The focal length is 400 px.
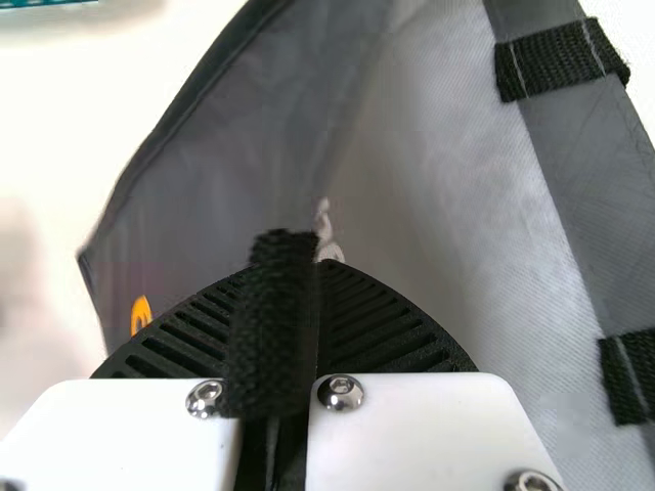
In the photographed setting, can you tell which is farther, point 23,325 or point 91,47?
point 91,47

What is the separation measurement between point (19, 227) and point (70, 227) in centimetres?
4.4

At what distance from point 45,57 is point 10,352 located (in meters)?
0.329

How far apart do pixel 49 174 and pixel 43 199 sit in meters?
0.030

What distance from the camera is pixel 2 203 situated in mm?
404

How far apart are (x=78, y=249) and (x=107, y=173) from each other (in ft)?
0.297

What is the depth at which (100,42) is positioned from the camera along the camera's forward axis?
0.484m

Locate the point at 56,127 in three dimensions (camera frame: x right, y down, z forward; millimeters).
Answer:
(-301, -130, 440)

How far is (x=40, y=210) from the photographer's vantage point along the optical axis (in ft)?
1.355

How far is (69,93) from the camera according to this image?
454mm

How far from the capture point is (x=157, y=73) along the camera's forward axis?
1.634 ft

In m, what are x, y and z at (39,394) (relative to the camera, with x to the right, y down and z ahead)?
(-0.267, 0.138, 0.368)

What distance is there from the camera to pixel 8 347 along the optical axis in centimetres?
36.9

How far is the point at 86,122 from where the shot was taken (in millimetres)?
452

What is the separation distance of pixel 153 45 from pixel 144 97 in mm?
80

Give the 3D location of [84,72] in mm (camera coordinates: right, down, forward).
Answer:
(-286, -203, 467)

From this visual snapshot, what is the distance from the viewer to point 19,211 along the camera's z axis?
0.407 metres

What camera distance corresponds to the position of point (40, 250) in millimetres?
402

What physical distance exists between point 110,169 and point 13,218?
10.4 centimetres

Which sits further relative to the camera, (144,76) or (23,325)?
(144,76)

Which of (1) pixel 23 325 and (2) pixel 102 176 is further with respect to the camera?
(2) pixel 102 176
